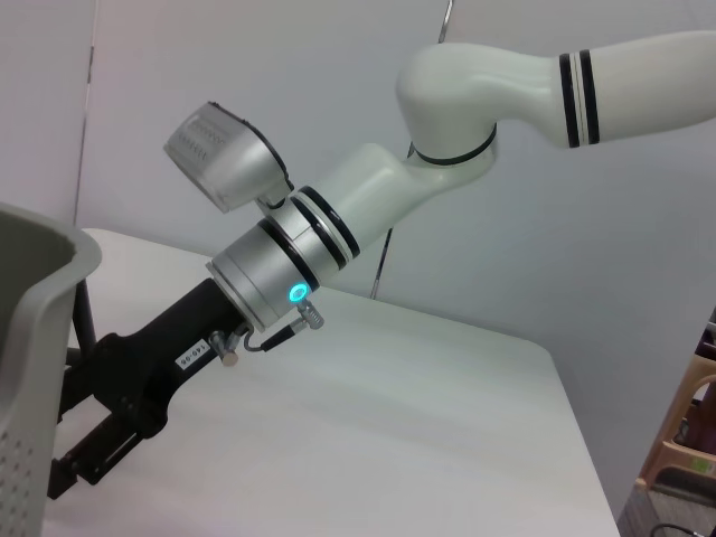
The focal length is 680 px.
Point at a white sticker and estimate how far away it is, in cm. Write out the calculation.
Pixel: (199, 347)
Opposite edges: (179, 365), (206, 343)
Apparent size = √((206 - 179)² + (365 - 343)²) = 35 px
Physical size ≈ 1.9 cm
Depth = focal length · physical size / apparent size = 680 · 1.9 / 35 = 36.9 cm
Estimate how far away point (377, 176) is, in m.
0.414
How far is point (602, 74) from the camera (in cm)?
37.6
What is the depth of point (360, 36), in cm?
75.1
